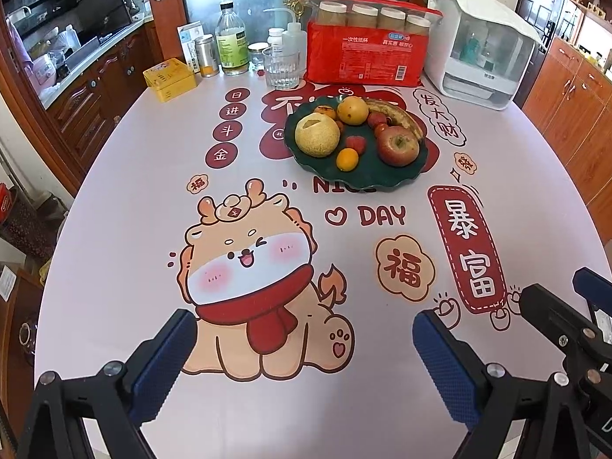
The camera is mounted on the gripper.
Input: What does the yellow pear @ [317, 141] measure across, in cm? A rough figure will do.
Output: Approximately 7 centimeters.
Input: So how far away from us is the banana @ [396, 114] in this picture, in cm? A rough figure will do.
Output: Approximately 42 centimeters.
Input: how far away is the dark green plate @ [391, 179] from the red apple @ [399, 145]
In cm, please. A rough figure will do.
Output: I'd say 5 centimeters.
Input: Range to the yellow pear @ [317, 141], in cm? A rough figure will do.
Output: That's 37 centimeters.
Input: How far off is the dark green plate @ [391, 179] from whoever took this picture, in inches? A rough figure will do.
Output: 15 inches.
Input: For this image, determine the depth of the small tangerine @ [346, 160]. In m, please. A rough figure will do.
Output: Estimated at 0.38 meters.
